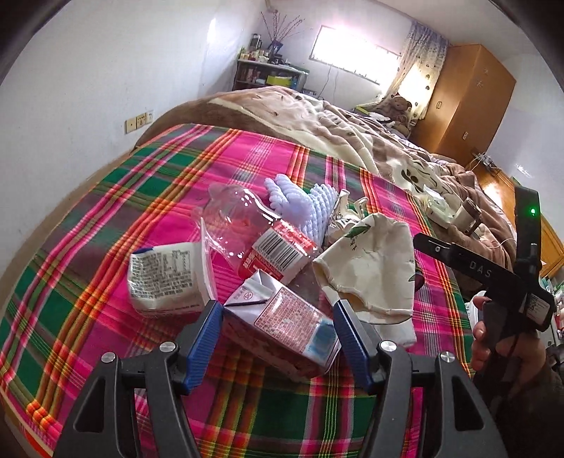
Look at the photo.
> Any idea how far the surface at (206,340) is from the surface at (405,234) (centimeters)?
They're about 15.9 centimeters apart.
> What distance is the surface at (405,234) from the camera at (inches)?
Close to 6.1 inches.
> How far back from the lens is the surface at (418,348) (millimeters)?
The camera is 179 millimeters from the surface at (418,348).
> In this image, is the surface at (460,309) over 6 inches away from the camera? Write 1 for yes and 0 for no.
1
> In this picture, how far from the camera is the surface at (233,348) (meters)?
Around 0.146 meters.
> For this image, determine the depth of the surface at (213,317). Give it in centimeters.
Close to 10.0 centimeters.
